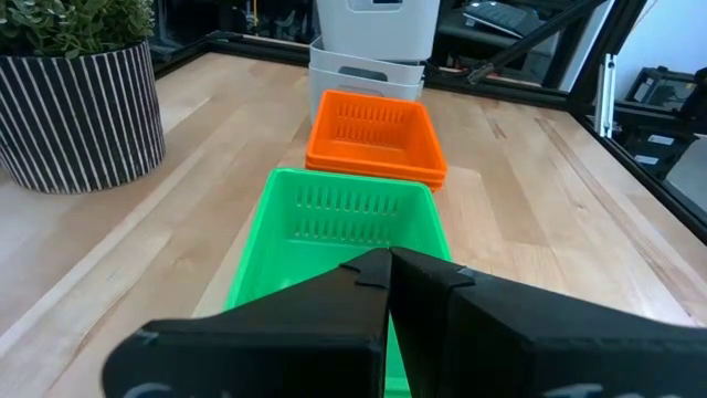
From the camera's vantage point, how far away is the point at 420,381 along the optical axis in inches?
2.80

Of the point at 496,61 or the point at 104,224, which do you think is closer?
the point at 104,224

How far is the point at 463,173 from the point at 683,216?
272 mm

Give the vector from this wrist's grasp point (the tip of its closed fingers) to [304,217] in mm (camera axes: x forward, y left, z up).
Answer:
(176, 52, 8)

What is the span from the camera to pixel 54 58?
0.823ft

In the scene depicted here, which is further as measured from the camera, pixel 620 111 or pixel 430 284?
pixel 620 111

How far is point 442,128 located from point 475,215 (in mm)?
214

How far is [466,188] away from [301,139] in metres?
0.216

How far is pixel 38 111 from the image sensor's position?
0.269 m

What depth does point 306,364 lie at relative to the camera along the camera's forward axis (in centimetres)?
3.5

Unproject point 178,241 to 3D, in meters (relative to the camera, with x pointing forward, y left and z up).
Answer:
(0.294, 0.147, -0.032)

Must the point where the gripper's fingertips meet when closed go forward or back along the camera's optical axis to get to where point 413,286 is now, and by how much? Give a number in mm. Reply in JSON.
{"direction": "back", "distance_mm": 32}

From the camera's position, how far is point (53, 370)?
0.197 metres

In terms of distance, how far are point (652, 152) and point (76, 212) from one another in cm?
91.2

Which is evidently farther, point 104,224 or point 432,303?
point 104,224

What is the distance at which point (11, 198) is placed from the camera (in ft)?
1.002

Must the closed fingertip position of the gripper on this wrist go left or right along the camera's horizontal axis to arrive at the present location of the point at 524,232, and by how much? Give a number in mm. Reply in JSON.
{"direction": "right", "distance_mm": 163}

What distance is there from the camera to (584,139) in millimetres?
601

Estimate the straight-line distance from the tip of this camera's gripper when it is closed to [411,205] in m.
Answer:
0.174

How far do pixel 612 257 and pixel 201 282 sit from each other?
1.256 feet

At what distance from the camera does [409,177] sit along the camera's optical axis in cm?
29.5

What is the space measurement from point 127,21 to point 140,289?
0.210m

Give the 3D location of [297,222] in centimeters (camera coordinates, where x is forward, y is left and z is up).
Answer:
(28.7, 4.7, -1.6)

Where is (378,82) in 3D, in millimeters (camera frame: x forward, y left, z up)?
(430, -26, 145)

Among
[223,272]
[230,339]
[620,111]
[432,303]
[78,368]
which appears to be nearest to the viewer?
[230,339]

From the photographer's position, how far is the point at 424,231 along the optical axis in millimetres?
249

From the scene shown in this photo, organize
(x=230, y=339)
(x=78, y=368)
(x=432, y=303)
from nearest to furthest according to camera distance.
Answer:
1. (x=230, y=339)
2. (x=432, y=303)
3. (x=78, y=368)
